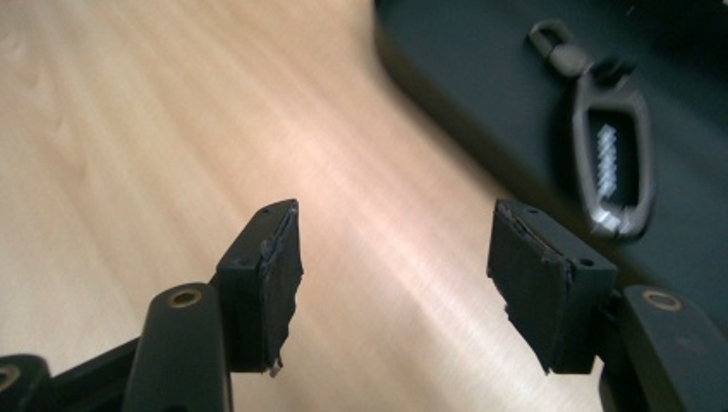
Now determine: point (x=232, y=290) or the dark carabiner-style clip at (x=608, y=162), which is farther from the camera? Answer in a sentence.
The dark carabiner-style clip at (x=608, y=162) is the farther one.

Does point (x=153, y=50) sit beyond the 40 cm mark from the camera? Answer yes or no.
No

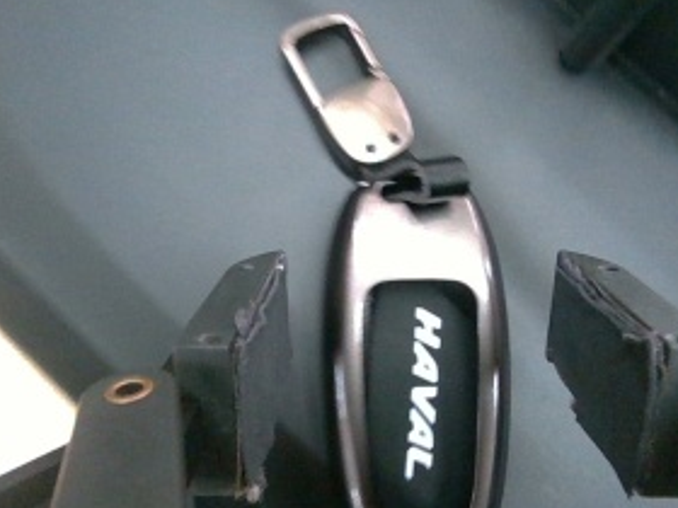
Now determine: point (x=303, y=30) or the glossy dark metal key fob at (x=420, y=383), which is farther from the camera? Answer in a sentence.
Point (x=303, y=30) is the farther one.

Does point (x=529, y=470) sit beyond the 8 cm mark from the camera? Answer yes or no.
Yes

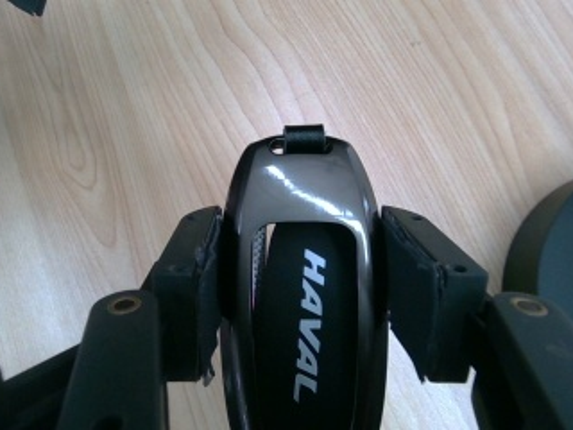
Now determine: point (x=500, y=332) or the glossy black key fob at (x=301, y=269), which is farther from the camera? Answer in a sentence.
The glossy black key fob at (x=301, y=269) is the farther one.

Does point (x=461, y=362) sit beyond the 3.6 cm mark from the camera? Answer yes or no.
Yes

